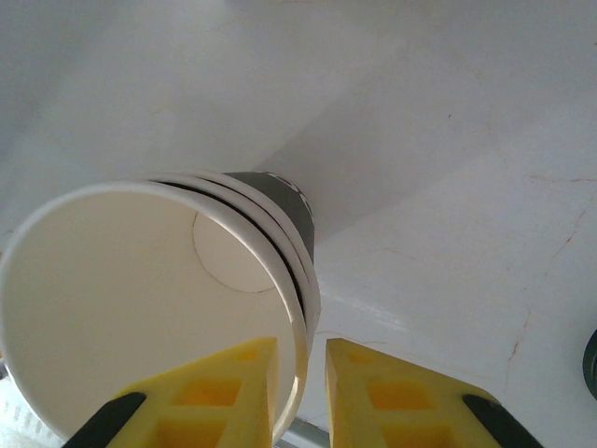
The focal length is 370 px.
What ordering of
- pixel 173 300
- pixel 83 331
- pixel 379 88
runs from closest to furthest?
pixel 83 331 → pixel 173 300 → pixel 379 88

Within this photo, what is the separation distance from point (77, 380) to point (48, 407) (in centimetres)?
1.0

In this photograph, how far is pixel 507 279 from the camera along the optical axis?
0.22 m

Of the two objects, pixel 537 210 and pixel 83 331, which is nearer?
pixel 83 331

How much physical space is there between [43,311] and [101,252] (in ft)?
0.08

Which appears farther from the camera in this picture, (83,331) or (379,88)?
(379,88)

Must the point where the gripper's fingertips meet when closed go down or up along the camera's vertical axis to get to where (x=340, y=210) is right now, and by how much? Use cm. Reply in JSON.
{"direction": "up", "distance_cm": 4.2}

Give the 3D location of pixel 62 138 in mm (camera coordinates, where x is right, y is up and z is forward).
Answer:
(-156, 57, 242)

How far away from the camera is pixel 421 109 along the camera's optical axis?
20.4cm

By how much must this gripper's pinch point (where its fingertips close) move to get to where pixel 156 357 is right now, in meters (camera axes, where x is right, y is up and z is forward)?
(-0.054, -0.016, 0.043)

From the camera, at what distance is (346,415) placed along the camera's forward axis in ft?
0.20

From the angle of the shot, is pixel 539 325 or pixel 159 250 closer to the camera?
pixel 159 250

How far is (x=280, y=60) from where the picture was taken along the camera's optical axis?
209 mm

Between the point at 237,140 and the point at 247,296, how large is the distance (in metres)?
0.10

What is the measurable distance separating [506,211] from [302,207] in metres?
0.12

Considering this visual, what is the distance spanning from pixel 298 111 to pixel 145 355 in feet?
0.49

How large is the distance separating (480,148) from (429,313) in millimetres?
105

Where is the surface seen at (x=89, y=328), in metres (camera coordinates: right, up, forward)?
(-0.070, -0.035, 0.123)

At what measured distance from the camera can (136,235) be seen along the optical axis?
14.3 centimetres

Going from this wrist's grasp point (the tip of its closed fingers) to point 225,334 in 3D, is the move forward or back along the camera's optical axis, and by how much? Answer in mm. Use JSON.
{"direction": "forward", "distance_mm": 66}

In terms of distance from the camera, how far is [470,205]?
0.699ft

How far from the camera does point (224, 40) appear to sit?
8.32 inches

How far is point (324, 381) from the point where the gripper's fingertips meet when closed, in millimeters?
181

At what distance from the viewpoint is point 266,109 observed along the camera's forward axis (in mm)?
217

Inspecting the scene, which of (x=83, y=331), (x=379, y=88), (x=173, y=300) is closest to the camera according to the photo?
(x=83, y=331)

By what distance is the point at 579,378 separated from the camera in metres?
0.23

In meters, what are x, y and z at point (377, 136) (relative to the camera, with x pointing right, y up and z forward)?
(0.047, 0.050, 0.212)
